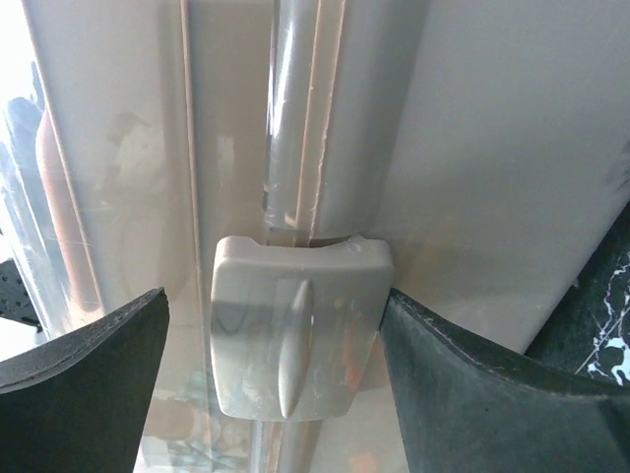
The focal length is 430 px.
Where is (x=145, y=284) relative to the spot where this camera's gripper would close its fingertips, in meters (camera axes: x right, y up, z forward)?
(-0.041, 0.002, 0.004)

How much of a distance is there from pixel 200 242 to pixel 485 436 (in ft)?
0.329

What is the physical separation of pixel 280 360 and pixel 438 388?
6.4 centimetres

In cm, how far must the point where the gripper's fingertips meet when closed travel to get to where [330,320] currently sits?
2.9

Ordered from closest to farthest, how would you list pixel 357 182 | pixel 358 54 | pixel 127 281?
1. pixel 358 54
2. pixel 357 182
3. pixel 127 281

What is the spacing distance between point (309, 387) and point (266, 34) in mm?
116

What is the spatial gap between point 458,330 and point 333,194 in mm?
51

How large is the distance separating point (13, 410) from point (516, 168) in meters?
0.132

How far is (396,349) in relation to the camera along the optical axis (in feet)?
0.418

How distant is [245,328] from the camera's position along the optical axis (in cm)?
13.7

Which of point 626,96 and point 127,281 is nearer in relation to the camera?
point 626,96

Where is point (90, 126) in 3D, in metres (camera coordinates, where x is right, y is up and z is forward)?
(-0.065, 0.032, 0.117)

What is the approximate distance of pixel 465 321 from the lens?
16.7cm

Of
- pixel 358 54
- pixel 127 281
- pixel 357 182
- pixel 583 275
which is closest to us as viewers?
pixel 358 54

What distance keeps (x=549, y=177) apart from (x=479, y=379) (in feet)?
0.261

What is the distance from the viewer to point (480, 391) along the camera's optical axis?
0.077 meters

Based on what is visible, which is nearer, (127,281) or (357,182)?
(357,182)

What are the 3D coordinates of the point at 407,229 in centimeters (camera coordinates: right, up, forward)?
(2.9, 0.2, 14.0)

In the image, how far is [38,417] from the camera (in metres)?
0.064

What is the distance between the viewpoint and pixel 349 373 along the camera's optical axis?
153 mm

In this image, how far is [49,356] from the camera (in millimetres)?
81

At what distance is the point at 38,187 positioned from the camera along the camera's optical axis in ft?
0.422

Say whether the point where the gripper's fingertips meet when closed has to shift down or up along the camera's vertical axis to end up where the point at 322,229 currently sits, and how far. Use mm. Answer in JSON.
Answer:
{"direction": "up", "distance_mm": 21}

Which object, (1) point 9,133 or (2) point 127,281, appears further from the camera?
(2) point 127,281

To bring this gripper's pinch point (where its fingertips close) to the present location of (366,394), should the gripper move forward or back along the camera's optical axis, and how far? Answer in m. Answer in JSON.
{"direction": "forward", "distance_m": 0.044}

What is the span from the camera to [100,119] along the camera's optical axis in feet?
0.383

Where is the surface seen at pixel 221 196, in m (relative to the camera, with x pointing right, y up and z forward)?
(-0.029, 0.012, 0.131)
